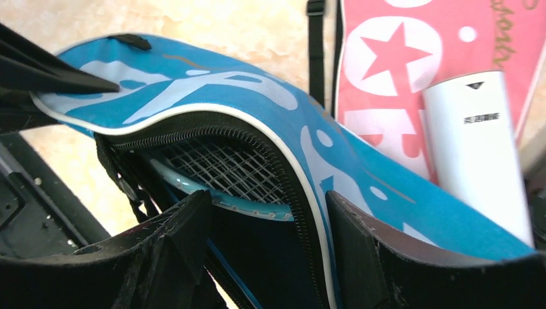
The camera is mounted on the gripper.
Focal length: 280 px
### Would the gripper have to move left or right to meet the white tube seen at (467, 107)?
right

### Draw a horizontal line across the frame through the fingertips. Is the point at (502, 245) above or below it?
below

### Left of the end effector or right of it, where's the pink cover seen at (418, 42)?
right

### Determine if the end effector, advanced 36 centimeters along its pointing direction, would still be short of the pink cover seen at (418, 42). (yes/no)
no

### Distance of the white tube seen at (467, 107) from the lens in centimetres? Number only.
23.7

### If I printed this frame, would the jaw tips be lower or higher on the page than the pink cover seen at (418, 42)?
lower

